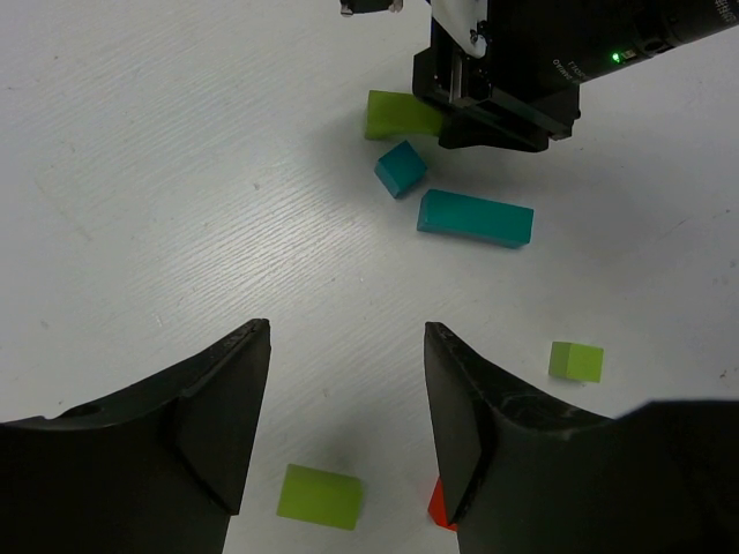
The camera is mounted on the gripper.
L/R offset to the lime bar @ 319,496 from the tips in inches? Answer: Left: 0.8 in
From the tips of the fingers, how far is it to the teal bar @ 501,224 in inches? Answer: Approx. 7.8 in
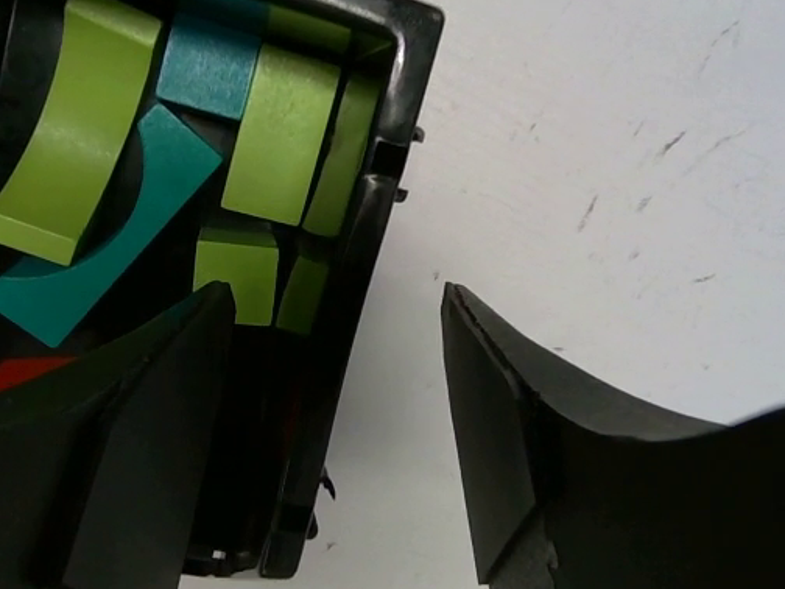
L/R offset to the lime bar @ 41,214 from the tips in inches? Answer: Left: 3.3 in
